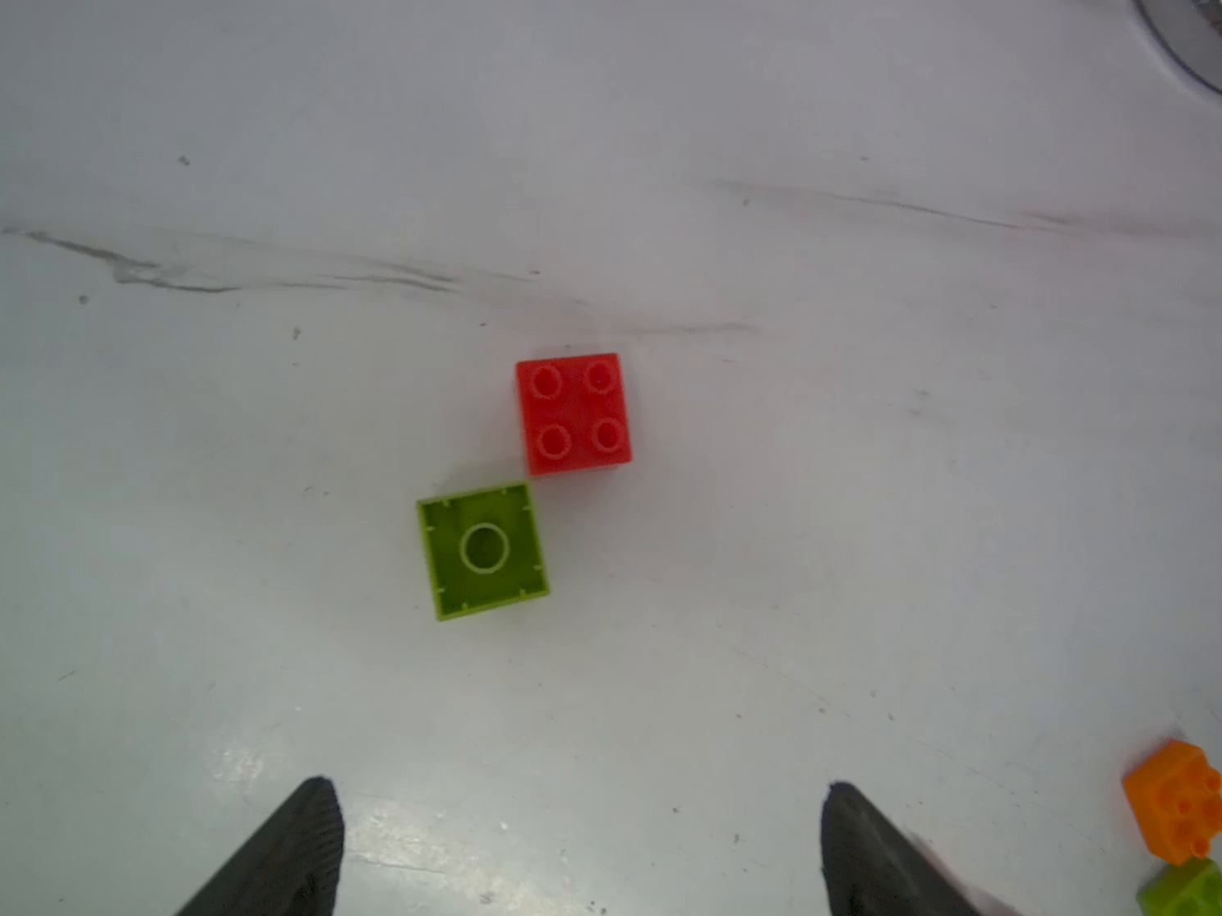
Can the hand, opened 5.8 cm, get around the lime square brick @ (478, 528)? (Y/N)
Y.
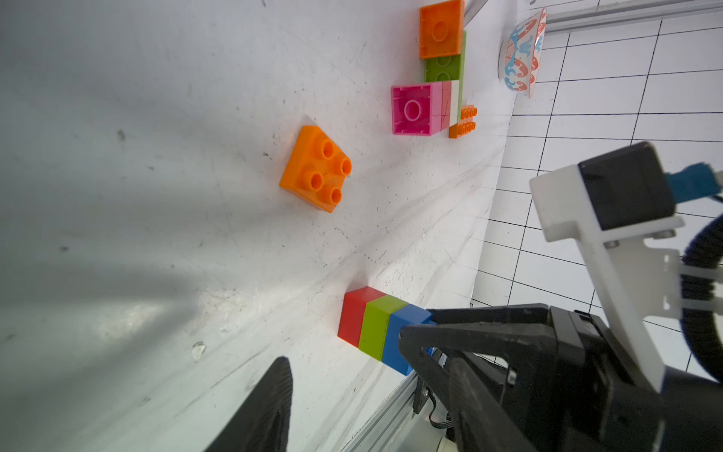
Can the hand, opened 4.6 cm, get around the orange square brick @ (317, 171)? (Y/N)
Y.
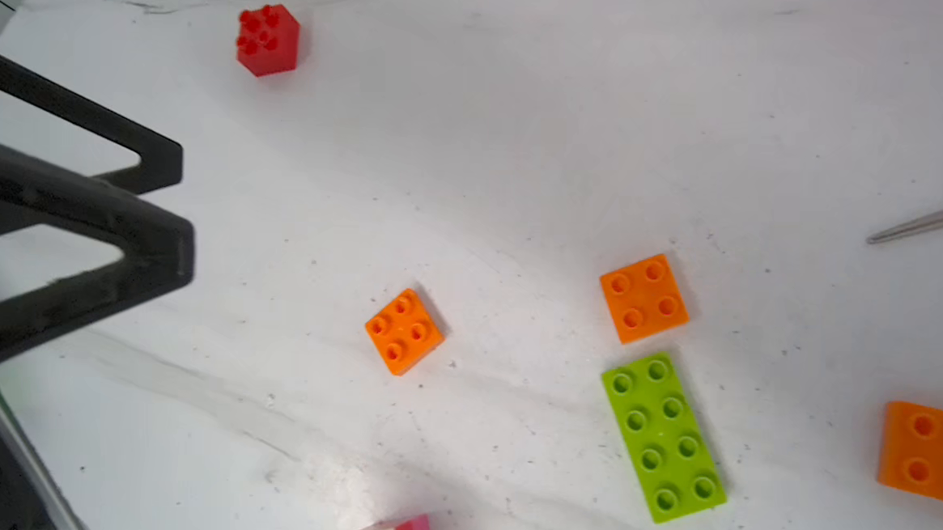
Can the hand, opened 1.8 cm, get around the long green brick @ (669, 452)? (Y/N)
N.
